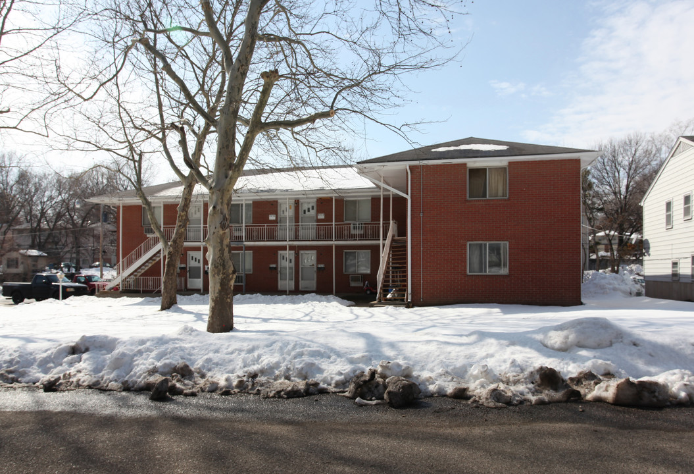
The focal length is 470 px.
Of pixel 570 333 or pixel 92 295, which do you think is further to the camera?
pixel 92 295

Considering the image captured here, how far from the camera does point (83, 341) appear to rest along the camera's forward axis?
6980 mm

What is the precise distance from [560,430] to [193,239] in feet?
75.0

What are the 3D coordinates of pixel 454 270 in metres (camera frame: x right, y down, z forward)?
(3.59, 1.11, 15.80)

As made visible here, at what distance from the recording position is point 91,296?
23047 mm

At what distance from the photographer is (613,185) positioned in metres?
44.8

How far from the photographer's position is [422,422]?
473 cm

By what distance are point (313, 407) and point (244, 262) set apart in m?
18.0

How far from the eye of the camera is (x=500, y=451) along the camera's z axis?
13.1 feet

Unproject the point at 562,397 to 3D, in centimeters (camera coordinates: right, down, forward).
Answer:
(237, 177, 519)

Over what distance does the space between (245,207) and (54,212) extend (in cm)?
5047

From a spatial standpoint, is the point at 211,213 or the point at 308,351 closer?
the point at 308,351

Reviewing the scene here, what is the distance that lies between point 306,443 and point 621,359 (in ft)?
13.6

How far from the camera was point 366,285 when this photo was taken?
22188mm

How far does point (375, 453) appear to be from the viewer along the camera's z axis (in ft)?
13.1

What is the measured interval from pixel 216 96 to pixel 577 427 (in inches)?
575

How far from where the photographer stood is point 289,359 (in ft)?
20.8

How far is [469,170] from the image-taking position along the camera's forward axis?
52.4 feet

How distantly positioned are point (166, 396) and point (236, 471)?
2307 millimetres

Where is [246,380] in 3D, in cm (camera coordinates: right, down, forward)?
(-127, 181, 596)

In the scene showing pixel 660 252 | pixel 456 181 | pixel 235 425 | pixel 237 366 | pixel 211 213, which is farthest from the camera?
pixel 660 252

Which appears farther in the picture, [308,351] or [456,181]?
[456,181]

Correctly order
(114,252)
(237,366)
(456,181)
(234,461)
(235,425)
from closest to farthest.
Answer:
1. (234,461)
2. (235,425)
3. (237,366)
4. (456,181)
5. (114,252)
